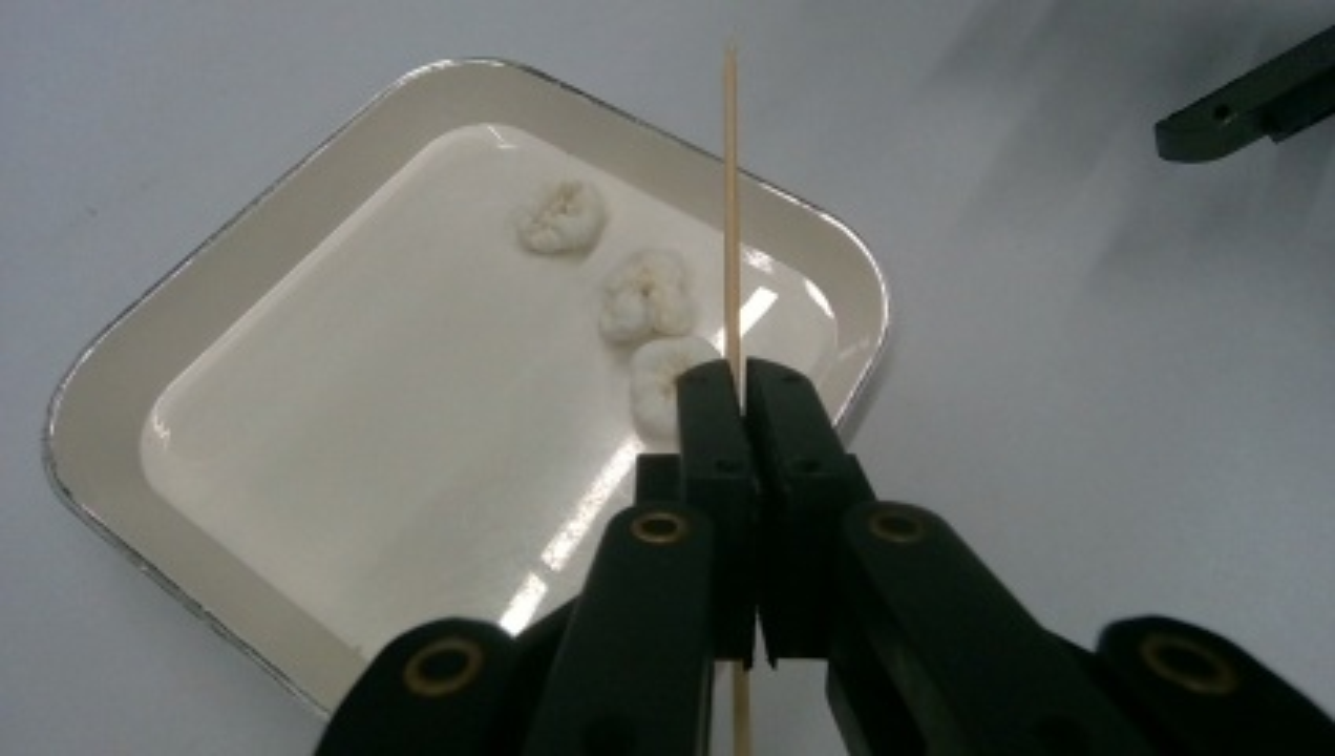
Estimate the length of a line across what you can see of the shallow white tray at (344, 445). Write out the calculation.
Physical size ≈ 15.1 cm
Edge pixels: (210, 619), (622, 114)
Size in pixels = √((622 − 210)² + (619 − 114)²) = 652 px
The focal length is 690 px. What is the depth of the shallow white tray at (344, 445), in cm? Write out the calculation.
Distance from the camera = focal length × physical size ÷ size in pixels = 690 × 15.1 ÷ 652 = 16.0 cm
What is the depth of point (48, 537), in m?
0.15
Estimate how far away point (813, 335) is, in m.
0.18
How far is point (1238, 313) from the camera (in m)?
0.18
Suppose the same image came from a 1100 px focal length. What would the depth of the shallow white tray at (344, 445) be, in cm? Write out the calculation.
Distance from the camera = focal length × physical size ÷ size in pixels = 1100 × 15.1 ÷ 652 = 25.5 cm
